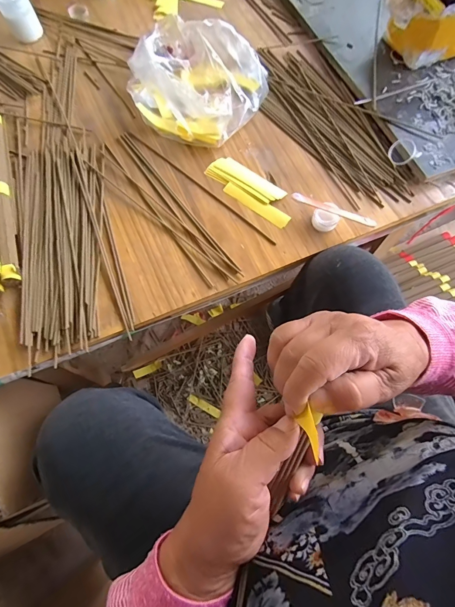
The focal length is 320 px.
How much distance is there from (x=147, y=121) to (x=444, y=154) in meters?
0.476

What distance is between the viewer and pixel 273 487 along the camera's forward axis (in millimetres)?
213

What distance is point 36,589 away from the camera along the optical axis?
2.202 ft

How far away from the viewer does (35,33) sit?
0.624 meters

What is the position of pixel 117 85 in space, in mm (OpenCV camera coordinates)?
(-200, -394, 581)

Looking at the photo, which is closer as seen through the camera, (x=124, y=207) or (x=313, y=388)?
(x=313, y=388)

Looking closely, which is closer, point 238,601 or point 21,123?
point 238,601

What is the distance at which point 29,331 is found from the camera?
41.5cm

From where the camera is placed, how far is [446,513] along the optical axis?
18.1 centimetres

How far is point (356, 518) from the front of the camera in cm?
19.5

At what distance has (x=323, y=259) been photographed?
44.5 cm

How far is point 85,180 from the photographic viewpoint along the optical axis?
48.8 centimetres

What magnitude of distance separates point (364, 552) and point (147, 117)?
1.987 ft

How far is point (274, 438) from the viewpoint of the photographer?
19.3cm

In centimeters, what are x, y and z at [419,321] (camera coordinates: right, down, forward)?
(14.3, 1.3, 24.0)

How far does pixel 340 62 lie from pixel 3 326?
696 mm

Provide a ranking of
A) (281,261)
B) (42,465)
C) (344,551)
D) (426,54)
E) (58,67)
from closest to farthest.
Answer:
(344,551), (42,465), (281,261), (426,54), (58,67)

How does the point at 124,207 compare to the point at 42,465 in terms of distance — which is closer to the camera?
the point at 42,465

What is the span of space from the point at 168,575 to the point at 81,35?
2.760ft

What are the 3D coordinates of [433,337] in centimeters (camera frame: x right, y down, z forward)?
(14.8, 2.4, 23.0)

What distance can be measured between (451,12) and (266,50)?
293 mm

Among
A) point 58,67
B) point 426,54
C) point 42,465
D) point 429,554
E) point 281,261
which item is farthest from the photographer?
point 58,67

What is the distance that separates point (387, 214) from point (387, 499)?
413 mm
